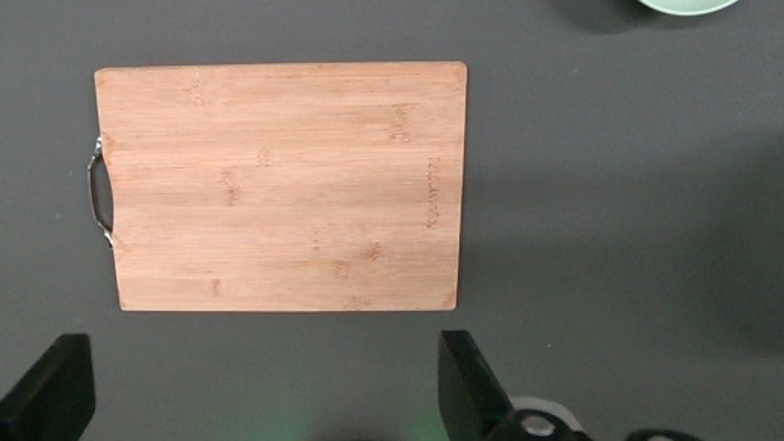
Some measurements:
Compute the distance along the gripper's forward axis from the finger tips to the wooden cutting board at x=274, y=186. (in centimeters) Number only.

38.9

